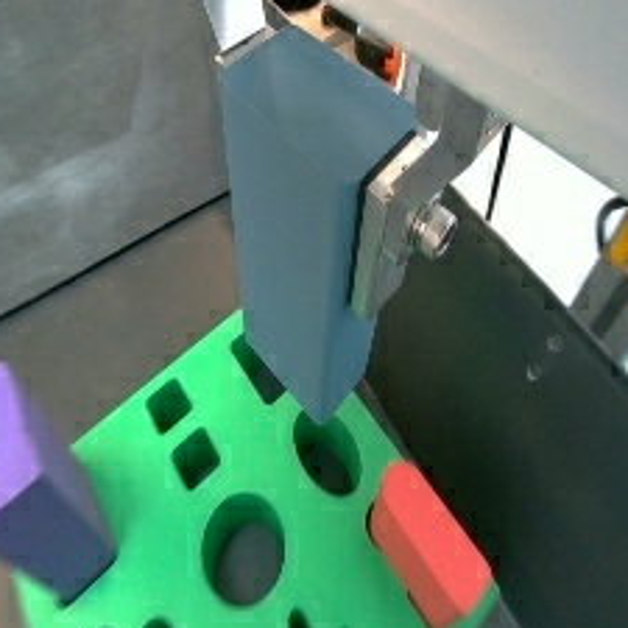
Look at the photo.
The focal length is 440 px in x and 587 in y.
Q1. Compare the depth of point (255, 565) and point (177, 29); which is closer to the camera?
Options: point (177, 29) | point (255, 565)
A1. point (255, 565)

Q2. Compare the depth of point (475, 355) and point (90, 193); which is closer to the camera?
Options: point (475, 355) | point (90, 193)
A2. point (475, 355)

Q3. Compare the depth of point (177, 369) and point (492, 238); which is closer to the camera?
Options: point (177, 369) | point (492, 238)
A3. point (492, 238)

Q4. Checking: how far is point (230, 400) from my camera right now?
Options: 0.162 m | 0.316 m
A4. 0.316 m

Q5. distance point (177, 369) and point (492, 238)
Options: 0.229 m | 0.373 m
A5. 0.229 m

